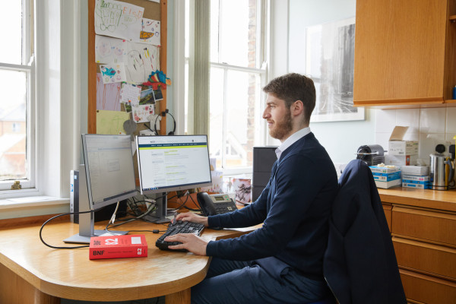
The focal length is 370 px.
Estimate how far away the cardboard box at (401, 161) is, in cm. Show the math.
Endpoints: (384, 160), (417, 161)
Real size ~ 25.4 cm
Apparent size = sqrt((417 - 384)**2 + (161 - 160)**2) = 33 px
Distance = focal length * real size / apparent size = 370 * 25.4 / 33 = 284.8 cm
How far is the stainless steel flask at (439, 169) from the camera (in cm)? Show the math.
Endpoints: (439, 153), (439, 190)
Real size ~ 25.7 cm
Apparent size = 190 - 153 = 37 px
Distance = focal length * real size / apparent size = 370 * 25.7 / 37 = 257.0 cm
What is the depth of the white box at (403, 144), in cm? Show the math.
Endpoints: (388, 142), (418, 142)
Real size ~ 23.5 cm
Apparent size = 418 - 388 = 30 px
Distance = focal length * real size / apparent size = 370 * 23.5 / 30 = 289.8 cm
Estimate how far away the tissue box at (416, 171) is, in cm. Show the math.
Endpoints: (401, 170), (428, 171)
Real size ~ 20.4 cm
Apparent size = sqrt((428 - 401)**2 + (171 - 170)**2) = 27 px
Distance = focal length * real size / apparent size = 370 * 20.4 / 27 = 279.6 cm
